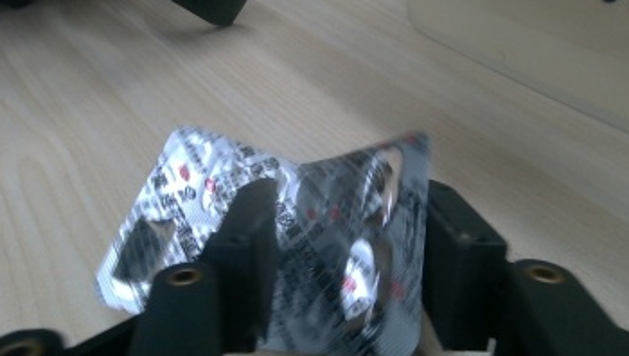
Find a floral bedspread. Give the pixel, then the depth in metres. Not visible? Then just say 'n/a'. n/a
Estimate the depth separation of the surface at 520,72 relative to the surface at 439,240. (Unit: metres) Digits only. 0.071
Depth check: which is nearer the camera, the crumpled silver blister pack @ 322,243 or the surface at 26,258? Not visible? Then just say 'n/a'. crumpled silver blister pack @ 322,243
